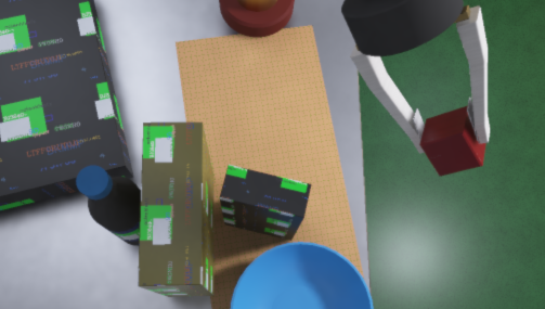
For the box seen at 263,202 and the block seen at 452,142, which is farther from the camera?

box

Estimate the depth separation of the bottle seen at 112,202 relative to the surface at 469,56. Use cm. Leave out the unit.

15.7

Which is the more distant of the surface at 150,277 and the surface at 280,298?

surface at 280,298

i need the depth for the surface at 252,266
Use cm. Leave out the unit.

67.7

camera to the surface at 155,179 distance pls
Use cm. Leave out the unit.

53.7

Which object, the surface at 98,111 or the surface at 158,218, has more distance to the camera?

surface at 98,111

Estimate, in the real 3D scene, the distance from the surface at 155,179 to the box seen at 263,202. Use cm. Leave out the unit.

11.8

